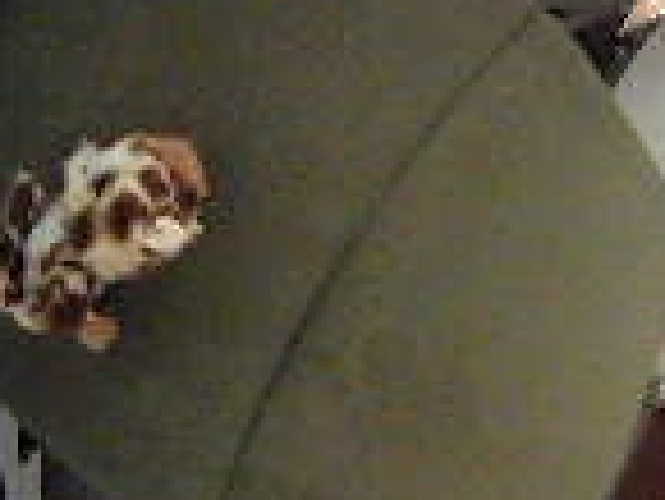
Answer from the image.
<question>quick q: the surface at (419, 227) farther from cam than the surface at (653, 176)? Yes or no?</question>
<answer>no</answer>
<question>Pick the nearer of the surface at (534, 364) and the surface at (263, 474).</question>
<answer>the surface at (263, 474)</answer>
<question>Give an estimate of the distance between the surface at (378, 373) and the surface at (653, 176).</question>
<answer>55.7 cm</answer>
